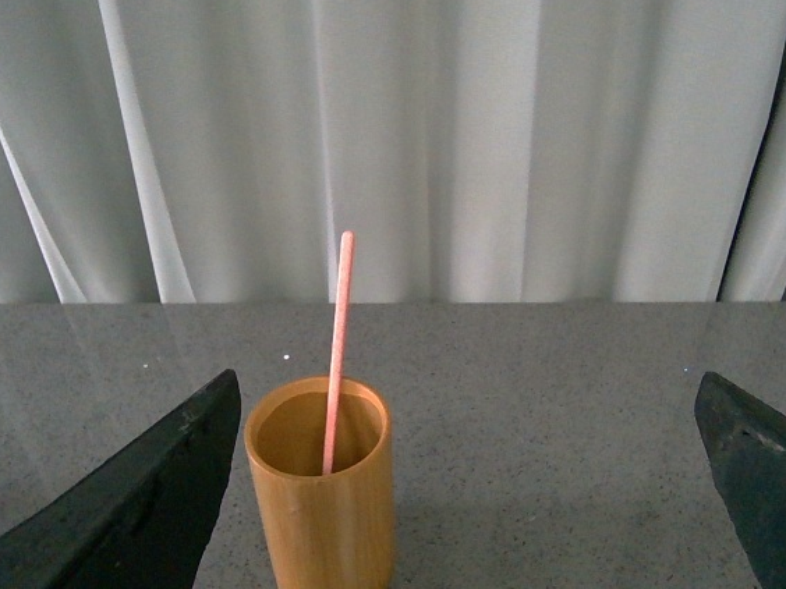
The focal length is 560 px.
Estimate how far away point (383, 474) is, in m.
0.300
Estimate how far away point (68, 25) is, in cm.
52.6
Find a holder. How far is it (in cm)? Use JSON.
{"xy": [319, 483], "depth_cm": 27.1}
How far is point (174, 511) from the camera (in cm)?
7.7
